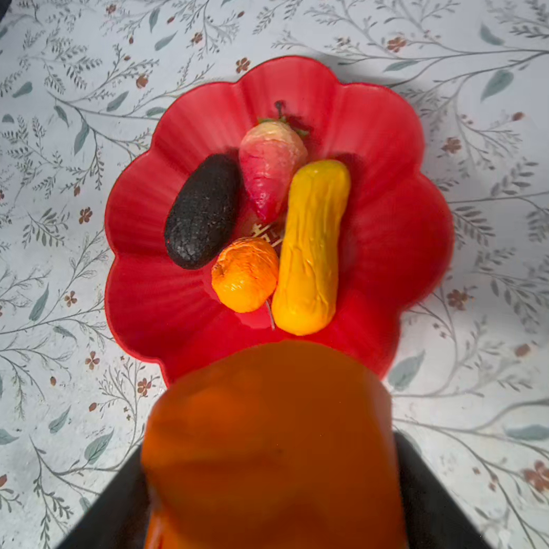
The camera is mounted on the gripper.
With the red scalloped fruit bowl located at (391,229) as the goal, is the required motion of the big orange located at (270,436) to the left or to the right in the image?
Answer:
Right
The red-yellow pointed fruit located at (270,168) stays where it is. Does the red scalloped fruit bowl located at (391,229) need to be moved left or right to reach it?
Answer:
Left
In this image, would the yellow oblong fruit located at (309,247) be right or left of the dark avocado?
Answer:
Right
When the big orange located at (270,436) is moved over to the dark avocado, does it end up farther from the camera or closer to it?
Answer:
Farther
